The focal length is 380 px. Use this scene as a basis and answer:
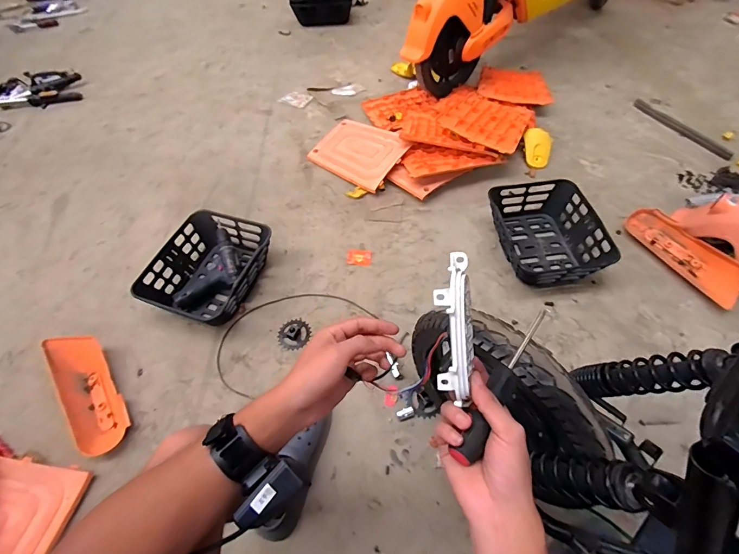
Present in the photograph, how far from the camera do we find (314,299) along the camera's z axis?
1066 millimetres

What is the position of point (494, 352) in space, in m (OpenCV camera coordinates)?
(0.179, 0.108, 0.542)

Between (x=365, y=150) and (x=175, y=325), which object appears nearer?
(x=175, y=325)

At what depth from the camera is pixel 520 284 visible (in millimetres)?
1046

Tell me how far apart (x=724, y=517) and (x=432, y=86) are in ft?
5.10

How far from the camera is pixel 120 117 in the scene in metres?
1.58

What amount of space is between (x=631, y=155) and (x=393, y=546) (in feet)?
5.03

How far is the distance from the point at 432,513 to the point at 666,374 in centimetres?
51.1

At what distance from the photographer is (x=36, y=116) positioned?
1.67 metres

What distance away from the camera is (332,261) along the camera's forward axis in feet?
3.76

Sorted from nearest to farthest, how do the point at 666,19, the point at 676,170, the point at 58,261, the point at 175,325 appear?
the point at 175,325
the point at 58,261
the point at 676,170
the point at 666,19

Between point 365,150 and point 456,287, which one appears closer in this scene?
point 456,287

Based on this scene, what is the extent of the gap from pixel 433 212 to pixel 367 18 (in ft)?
4.78

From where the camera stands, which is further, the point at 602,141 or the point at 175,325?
the point at 602,141

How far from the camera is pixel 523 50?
1.87 meters

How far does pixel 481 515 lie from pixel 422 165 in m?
1.10

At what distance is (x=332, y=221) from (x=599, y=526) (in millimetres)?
1005

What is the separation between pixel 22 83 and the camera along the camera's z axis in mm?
1738

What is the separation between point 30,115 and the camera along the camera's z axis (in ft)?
5.50

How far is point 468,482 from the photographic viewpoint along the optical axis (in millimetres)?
350

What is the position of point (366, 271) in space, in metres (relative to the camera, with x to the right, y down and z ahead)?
(-0.009, -0.017, 1.101)

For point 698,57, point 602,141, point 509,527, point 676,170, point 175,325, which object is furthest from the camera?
point 698,57

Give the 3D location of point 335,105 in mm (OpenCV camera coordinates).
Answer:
(-142, -715, 1584)
